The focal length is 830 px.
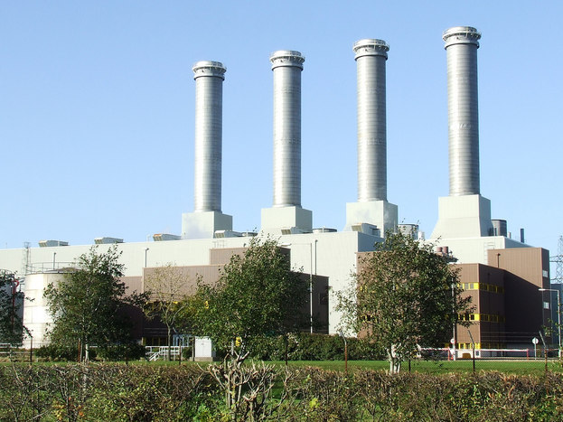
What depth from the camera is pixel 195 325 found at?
62.9 m

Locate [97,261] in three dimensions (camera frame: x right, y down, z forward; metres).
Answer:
(-12.36, 3.40, 55.35)

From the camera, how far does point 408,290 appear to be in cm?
4209

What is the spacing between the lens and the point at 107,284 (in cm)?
5369

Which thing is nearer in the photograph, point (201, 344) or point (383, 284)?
point (383, 284)

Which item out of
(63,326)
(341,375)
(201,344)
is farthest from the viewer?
(201,344)

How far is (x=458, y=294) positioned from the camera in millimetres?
46557

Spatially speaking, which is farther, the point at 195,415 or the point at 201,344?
the point at 201,344

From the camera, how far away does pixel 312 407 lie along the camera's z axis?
783 inches

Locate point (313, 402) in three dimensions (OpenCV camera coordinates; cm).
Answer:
(72, 435, 1873)

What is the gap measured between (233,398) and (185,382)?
825 centimetres

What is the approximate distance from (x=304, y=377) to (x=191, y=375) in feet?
13.8

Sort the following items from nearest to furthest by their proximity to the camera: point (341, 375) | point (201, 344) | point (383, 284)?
point (341, 375) → point (383, 284) → point (201, 344)

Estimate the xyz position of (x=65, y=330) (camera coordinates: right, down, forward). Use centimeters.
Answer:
(-1367, 755, 5223)

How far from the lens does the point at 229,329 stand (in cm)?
4878

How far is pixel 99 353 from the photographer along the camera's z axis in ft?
175

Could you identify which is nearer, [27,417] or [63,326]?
[27,417]

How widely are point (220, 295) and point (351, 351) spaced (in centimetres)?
3180

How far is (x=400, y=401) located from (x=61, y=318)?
32.8 m

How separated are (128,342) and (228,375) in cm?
3891

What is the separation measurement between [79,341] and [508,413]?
36.3m

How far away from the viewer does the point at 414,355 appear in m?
41.6

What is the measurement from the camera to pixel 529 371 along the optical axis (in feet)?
150
